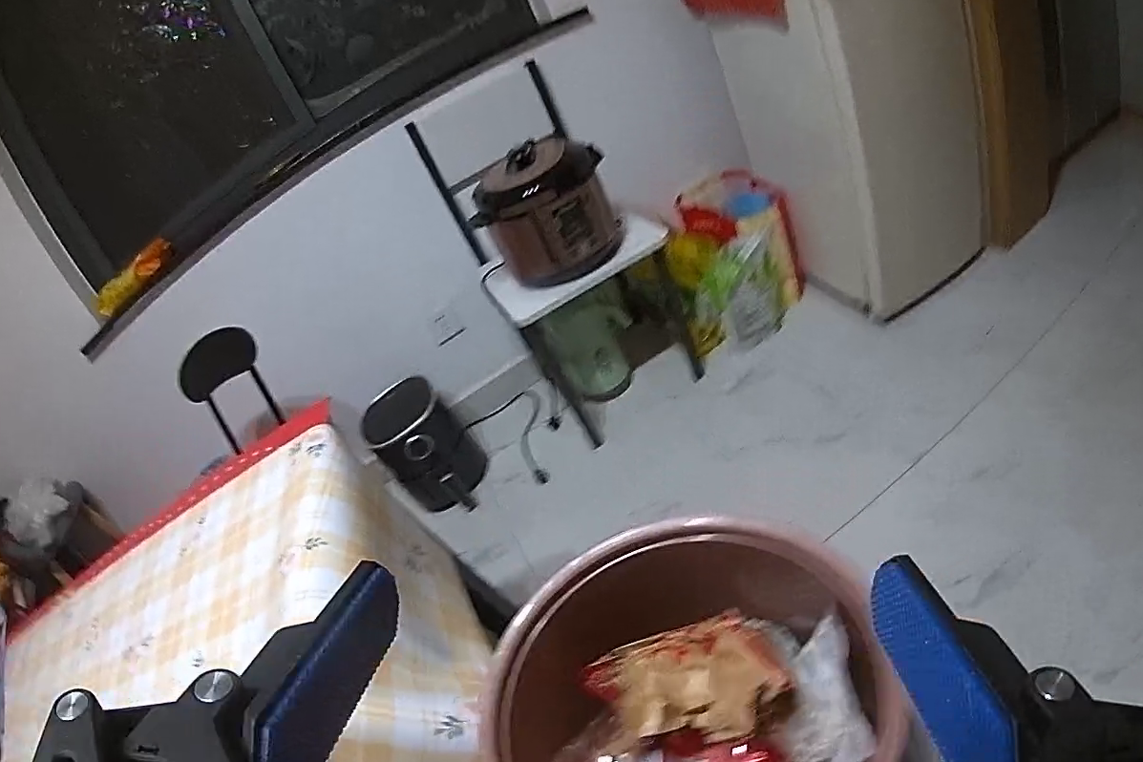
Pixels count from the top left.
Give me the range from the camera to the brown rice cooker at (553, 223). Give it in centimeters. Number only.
112.8
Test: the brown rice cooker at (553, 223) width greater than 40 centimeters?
No
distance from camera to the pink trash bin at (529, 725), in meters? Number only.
0.345
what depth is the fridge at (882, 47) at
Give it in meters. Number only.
0.980
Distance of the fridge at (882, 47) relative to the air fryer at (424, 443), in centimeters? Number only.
138.3
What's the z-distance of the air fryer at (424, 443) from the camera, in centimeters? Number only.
137.9
